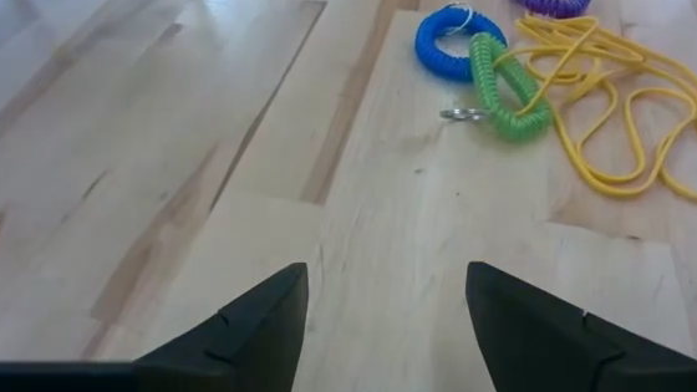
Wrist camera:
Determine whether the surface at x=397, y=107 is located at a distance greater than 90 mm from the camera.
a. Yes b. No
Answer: a
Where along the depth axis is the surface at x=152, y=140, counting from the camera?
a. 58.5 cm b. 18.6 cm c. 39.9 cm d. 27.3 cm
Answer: b
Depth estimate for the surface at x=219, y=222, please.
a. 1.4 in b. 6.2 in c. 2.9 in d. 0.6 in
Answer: b
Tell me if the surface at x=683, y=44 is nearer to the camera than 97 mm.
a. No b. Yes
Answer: a
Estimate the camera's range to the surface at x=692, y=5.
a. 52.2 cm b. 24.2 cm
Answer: b
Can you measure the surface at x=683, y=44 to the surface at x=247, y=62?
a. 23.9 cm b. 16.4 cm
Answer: a
